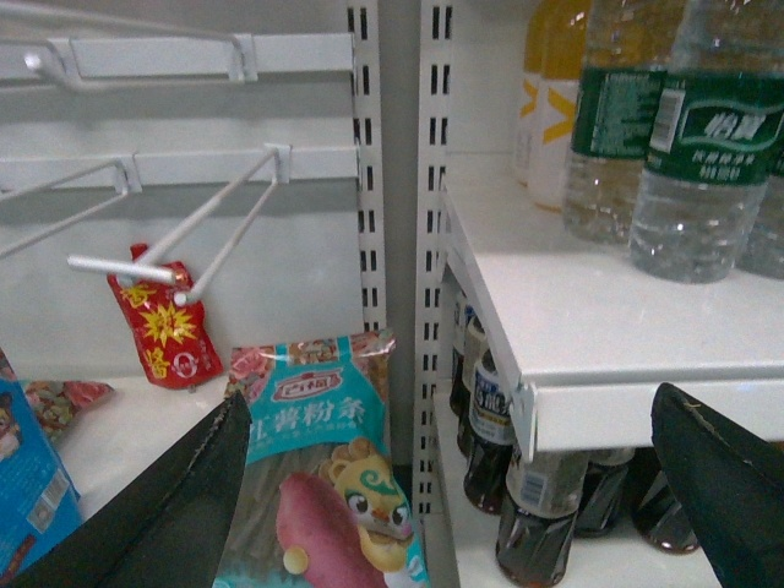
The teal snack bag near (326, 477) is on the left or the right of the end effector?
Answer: Left.
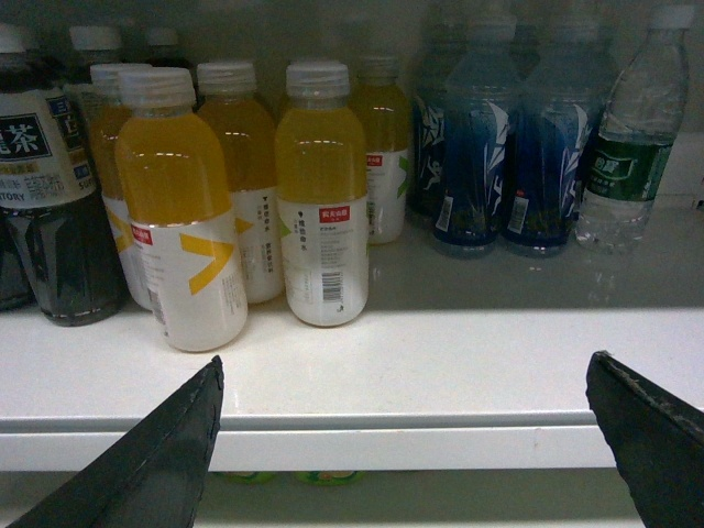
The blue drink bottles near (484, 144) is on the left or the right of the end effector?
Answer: Right.
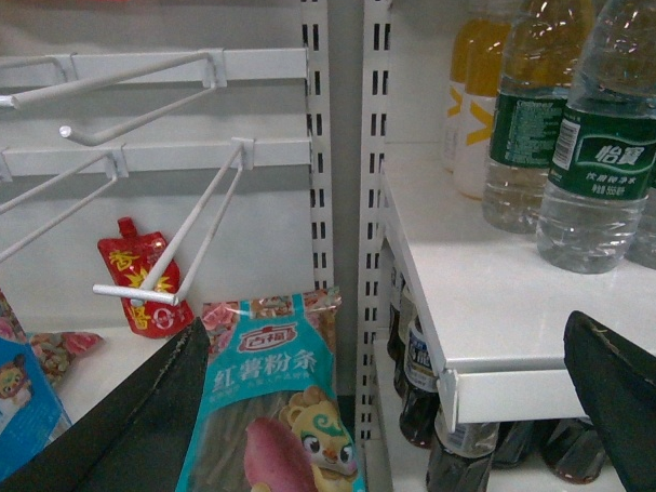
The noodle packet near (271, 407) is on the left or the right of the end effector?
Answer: Left.
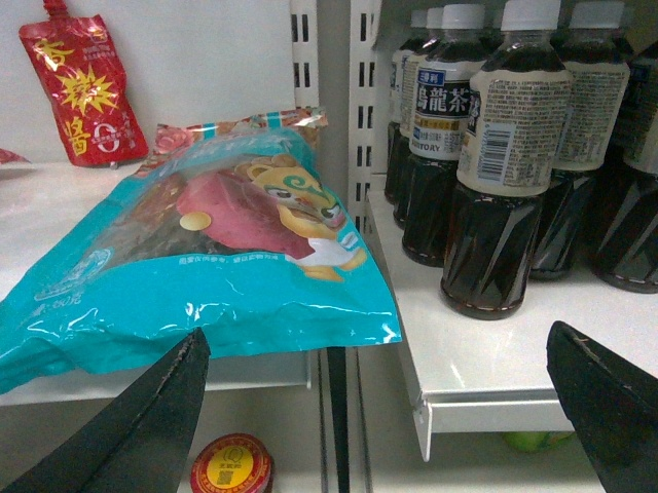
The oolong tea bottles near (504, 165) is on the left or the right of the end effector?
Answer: Right.
